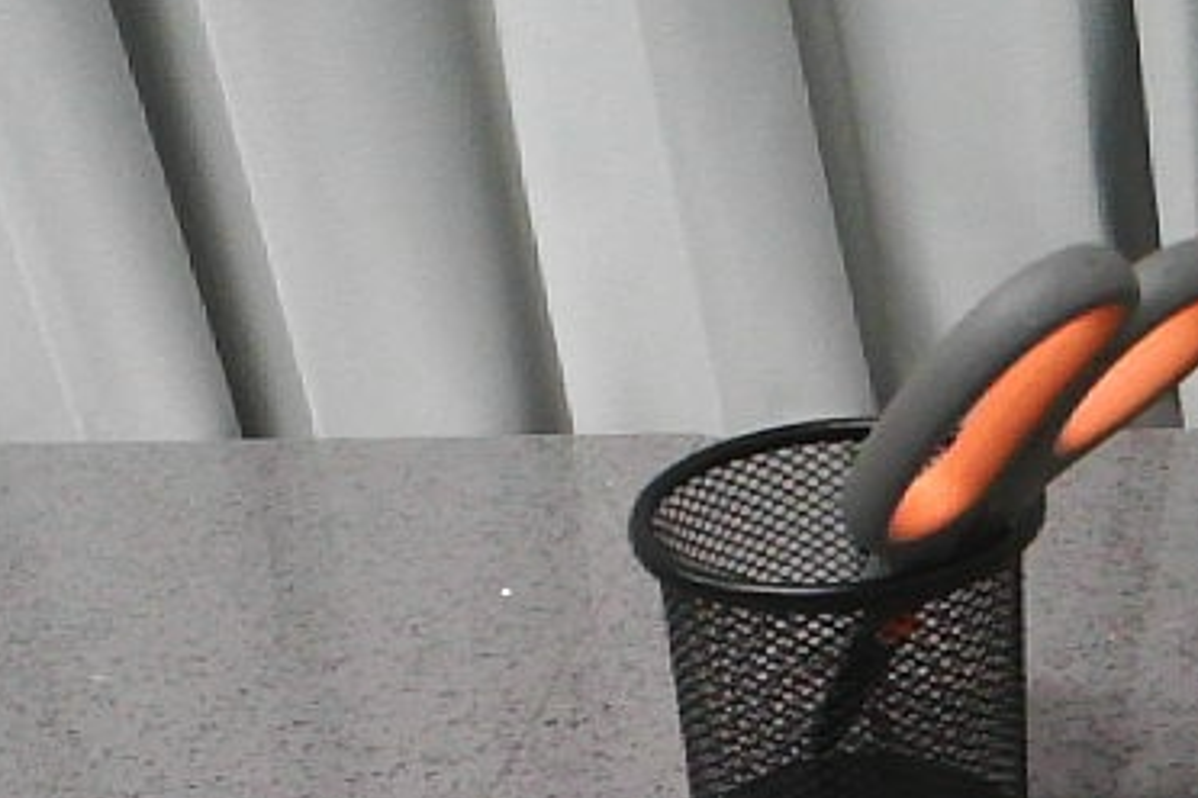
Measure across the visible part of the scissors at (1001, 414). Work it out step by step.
Real size ≈ 7.9 cm
Opposite edges: (861, 545), (1191, 238)
Size in the image = √((1191 − 861)² + (545 − 238)²) = 451 px
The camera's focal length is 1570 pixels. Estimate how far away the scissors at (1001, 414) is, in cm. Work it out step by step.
Distance from the camera = focal length × real size ÷ size in the image = 1570 × 7.9 ÷ 451 = 27.5 cm
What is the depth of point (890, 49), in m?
0.593
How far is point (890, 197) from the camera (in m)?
0.620
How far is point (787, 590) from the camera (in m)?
0.300
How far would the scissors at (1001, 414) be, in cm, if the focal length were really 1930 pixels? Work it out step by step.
Distance from the camera = focal length × real size ÷ size in the image = 1930 × 7.9 ÷ 451 = 33.8 cm
